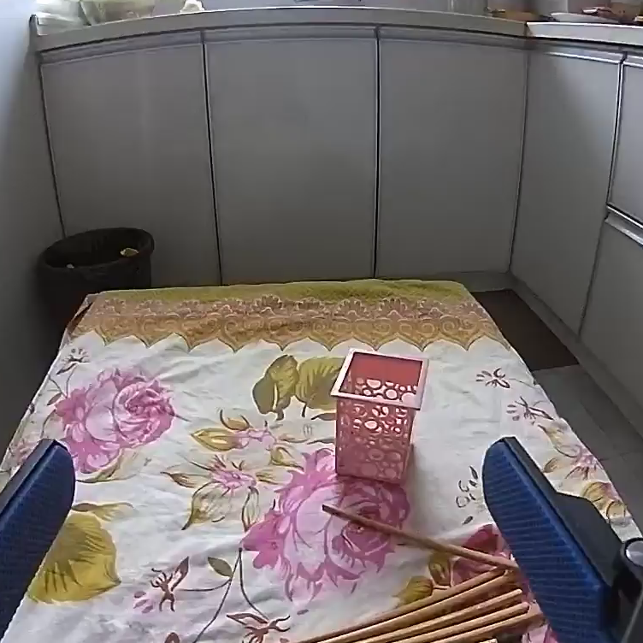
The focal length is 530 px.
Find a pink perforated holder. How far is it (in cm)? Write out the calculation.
Location: (366, 444)
Edges: (363, 477), (383, 354)
Apparent size = √((383 - 363)² + (477 - 354)²) = 125 px
Real size ≈ 11.9 cm
Distance from the camera = focal length × real size / apparent size = 530 × 11.9 / 125 = 50.5 cm
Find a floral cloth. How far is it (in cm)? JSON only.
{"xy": [195, 548], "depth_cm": 41.2}
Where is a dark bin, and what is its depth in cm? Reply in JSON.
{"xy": [61, 274], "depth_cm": 98.8}
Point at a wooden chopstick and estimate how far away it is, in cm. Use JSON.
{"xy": [418, 540], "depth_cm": 40.5}
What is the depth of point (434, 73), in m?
1.137
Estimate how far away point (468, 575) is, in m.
0.370
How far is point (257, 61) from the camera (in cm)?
110.3
